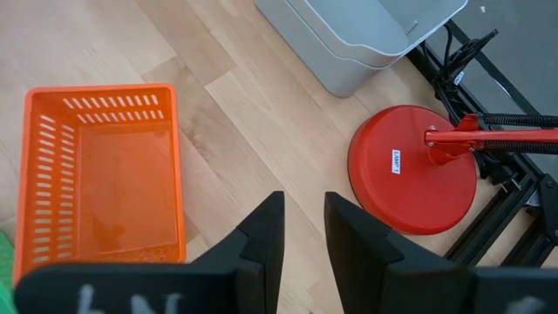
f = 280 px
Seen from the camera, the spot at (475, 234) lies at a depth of 33.1 cm.
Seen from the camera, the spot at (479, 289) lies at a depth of 3.7 cm.
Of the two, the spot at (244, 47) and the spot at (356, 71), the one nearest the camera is the spot at (356, 71).
